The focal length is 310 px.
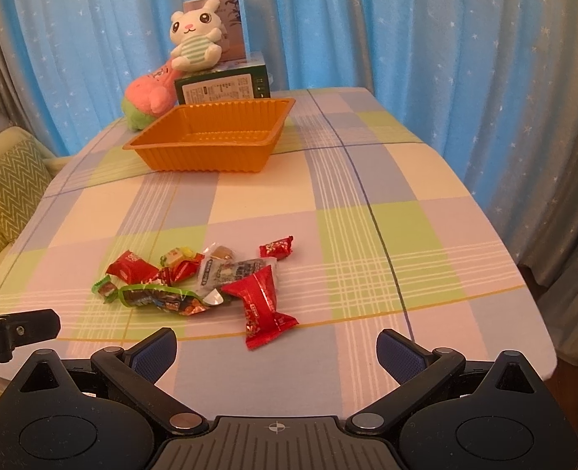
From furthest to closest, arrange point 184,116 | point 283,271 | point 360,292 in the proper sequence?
point 184,116 → point 283,271 → point 360,292

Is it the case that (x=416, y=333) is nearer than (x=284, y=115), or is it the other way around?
(x=416, y=333)

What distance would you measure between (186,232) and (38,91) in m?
1.412

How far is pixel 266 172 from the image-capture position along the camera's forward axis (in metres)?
0.497

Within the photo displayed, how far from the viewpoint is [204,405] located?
230mm

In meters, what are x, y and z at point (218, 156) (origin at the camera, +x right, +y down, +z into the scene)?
(-0.107, -0.122, 0.462)

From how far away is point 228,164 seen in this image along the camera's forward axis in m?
0.475

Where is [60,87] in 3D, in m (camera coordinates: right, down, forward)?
(-1.035, -0.706, 1.018)

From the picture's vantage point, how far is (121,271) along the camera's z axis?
0.336m

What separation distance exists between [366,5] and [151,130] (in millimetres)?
671

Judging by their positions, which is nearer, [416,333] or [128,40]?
[416,333]

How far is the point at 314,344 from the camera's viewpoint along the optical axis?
10.64 inches

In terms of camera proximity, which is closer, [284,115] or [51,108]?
[284,115]

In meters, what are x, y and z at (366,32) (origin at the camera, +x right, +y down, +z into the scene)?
(0.220, -0.568, 0.714)

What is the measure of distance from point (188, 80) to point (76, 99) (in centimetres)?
92.4

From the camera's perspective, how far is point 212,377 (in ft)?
0.822

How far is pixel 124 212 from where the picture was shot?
452mm

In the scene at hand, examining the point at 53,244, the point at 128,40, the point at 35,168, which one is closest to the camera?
the point at 53,244

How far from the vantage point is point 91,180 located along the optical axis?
54.9 cm

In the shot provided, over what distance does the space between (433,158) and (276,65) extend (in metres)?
0.567

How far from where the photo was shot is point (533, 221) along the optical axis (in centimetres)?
92.1

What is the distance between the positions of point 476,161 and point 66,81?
1729 mm

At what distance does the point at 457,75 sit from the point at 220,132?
2.349ft
